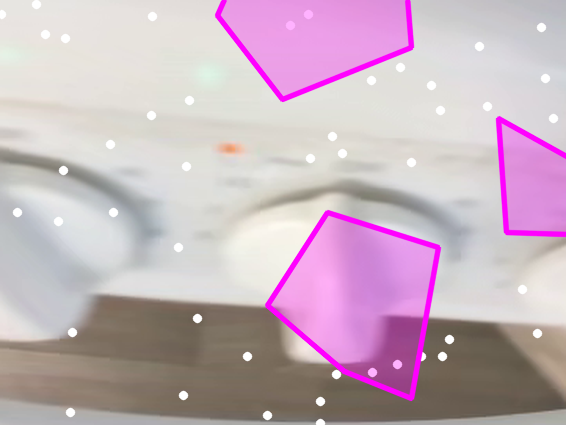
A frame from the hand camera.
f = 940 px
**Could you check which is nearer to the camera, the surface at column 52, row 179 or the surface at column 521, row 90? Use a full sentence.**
Of the surface at column 521, row 90 and the surface at column 52, row 179, the one nearer the lens is the surface at column 521, row 90.

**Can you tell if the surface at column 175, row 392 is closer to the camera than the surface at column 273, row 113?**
no

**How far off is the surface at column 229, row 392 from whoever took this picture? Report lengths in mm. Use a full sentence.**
The distance between the camera and the surface at column 229, row 392 comes out to 1084 millimeters.

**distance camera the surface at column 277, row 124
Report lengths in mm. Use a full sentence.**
The estimated depth of the surface at column 277, row 124 from the camera is 170 millimeters.

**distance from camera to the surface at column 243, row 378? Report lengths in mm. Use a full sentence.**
Along the camera's viewing axis, the surface at column 243, row 378 is 1085 millimeters out.

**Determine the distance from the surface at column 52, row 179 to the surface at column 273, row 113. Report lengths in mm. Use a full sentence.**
A string stretched from the surface at column 52, row 179 to the surface at column 273, row 113 would measure 50 millimeters.

